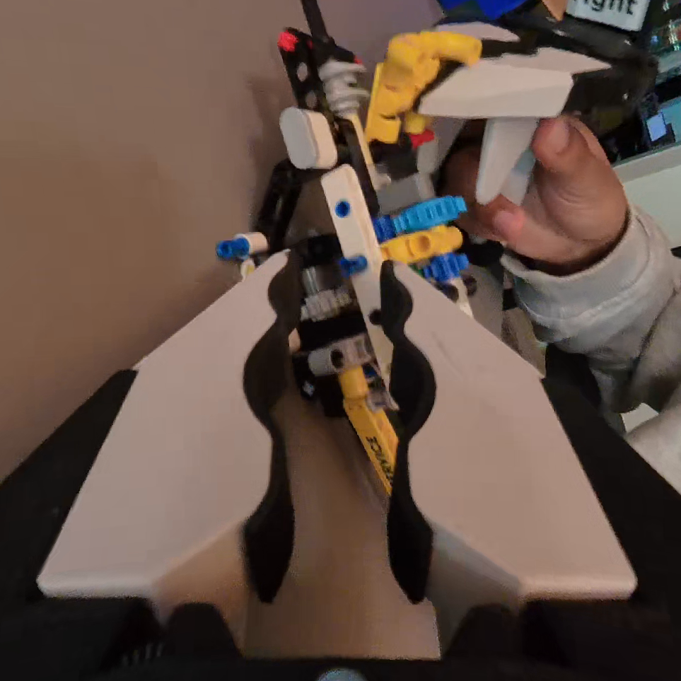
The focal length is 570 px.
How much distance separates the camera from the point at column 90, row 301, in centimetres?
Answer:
12.9 cm.
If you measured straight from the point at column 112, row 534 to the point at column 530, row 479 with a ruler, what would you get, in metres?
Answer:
0.054 m.
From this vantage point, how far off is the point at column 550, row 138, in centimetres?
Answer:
23.3 cm.
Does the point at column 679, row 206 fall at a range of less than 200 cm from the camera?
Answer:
No.
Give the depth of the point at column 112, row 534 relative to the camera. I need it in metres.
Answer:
0.071 m.
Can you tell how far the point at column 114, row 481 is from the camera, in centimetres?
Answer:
7.7 cm.
